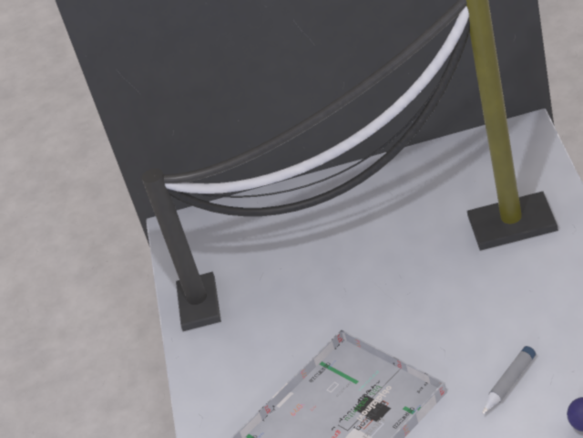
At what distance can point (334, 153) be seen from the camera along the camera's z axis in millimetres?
2008

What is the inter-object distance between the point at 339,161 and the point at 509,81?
0.286 metres

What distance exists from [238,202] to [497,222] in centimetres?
41.6

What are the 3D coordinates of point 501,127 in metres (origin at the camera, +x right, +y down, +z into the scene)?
(0.280, -0.122, 2.008)

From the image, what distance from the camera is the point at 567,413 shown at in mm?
1834

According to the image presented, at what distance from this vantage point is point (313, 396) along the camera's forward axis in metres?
1.979

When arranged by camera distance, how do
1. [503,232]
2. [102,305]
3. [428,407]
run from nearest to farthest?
[428,407]
[503,232]
[102,305]

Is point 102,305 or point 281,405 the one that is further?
point 102,305

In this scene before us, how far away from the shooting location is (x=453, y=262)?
2.111m

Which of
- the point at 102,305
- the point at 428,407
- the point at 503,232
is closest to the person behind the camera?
the point at 428,407

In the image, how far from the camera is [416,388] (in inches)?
76.81

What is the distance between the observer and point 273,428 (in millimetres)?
1953

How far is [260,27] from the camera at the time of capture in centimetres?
213.9

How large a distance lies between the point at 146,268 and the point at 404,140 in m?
1.660

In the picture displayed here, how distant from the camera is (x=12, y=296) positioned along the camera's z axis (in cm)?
361.2

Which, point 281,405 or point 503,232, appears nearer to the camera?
point 281,405

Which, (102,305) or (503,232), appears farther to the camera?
(102,305)

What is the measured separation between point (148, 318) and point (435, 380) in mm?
1601

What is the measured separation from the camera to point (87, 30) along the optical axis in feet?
6.876

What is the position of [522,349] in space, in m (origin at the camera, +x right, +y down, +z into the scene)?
(0.298, 0.169, 1.942)

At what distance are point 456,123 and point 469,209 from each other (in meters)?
0.180

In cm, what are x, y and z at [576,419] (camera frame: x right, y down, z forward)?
(34.5, 24.2, 182.1)

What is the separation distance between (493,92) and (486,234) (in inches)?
9.41
